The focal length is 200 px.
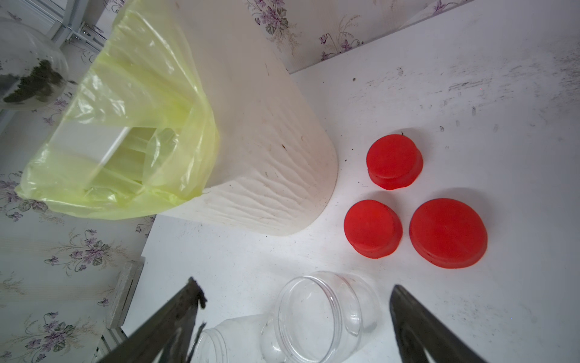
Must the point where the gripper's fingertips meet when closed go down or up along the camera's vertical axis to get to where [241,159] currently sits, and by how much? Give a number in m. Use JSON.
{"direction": "up", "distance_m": 0.069}

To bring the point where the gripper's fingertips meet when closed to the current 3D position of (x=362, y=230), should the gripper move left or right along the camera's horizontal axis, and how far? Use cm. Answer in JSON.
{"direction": "right", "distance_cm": 9.2}

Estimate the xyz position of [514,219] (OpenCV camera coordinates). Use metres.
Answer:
(0.232, 0.038, 0.211)

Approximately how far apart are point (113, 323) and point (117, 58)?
745mm

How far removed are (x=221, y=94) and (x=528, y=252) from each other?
313 mm

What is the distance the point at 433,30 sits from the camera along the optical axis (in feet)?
1.128

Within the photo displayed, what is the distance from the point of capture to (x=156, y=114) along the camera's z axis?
12.5 cm

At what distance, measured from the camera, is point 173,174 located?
0.452ft

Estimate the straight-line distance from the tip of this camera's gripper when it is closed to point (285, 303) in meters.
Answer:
0.109

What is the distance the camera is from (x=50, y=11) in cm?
54.0

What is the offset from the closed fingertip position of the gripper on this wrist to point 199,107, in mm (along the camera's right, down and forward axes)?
(-60, -94, 35)

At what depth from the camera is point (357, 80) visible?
0.399m

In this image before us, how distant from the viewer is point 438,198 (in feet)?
0.764

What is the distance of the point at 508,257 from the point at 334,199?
0.203 m

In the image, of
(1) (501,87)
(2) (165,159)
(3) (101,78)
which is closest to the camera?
(3) (101,78)

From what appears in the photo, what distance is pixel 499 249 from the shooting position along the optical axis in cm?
21.0

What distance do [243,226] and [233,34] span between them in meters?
0.204

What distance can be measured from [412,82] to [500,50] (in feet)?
0.341

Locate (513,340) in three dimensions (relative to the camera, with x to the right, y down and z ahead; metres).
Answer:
(0.202, 0.136, 0.185)

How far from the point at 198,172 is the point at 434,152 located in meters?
0.294

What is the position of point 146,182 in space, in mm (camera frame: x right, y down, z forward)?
(-97, 1, 136)

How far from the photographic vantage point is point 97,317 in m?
0.623

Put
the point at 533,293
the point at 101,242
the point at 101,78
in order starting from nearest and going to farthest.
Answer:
the point at 101,78 → the point at 533,293 → the point at 101,242

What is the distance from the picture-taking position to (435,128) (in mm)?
287

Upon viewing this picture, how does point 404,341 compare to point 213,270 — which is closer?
point 404,341

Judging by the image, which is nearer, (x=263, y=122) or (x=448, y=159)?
(x=263, y=122)

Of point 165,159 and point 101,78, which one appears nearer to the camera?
point 101,78
